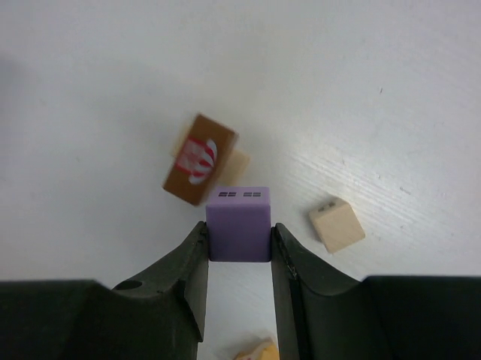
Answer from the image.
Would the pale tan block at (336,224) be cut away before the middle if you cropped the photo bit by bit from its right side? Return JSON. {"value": "yes"}
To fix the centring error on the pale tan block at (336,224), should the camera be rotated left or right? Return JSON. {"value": "right"}
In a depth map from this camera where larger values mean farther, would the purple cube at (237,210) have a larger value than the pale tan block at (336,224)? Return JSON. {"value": "no"}
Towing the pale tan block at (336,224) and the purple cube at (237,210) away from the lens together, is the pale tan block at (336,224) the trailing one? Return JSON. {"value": "no"}
